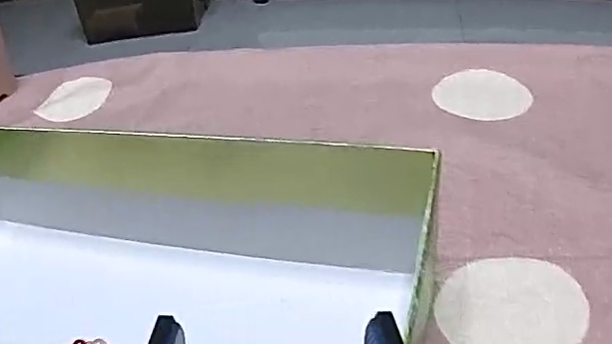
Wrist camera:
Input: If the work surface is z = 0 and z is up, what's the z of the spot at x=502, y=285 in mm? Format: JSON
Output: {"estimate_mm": 0}
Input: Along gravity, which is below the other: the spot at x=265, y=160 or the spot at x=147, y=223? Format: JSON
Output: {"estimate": "spot at x=147, y=223"}
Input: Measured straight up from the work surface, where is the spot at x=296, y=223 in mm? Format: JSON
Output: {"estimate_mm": 29}
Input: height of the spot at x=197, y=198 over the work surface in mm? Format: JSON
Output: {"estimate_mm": 39}
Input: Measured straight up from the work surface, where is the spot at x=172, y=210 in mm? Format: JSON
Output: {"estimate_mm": 29}
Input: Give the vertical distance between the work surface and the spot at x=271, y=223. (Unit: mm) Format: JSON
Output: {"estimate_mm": 28}
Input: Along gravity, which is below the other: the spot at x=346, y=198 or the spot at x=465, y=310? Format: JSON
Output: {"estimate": "spot at x=465, y=310"}
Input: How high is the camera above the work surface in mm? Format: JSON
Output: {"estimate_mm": 215}
